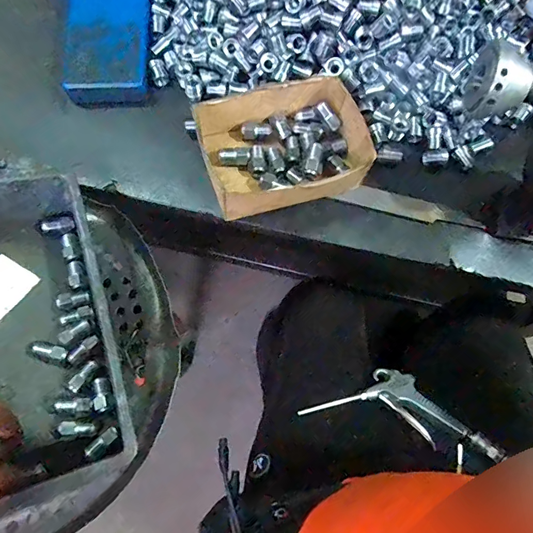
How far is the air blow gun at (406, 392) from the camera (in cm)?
51.0
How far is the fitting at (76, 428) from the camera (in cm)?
37.7
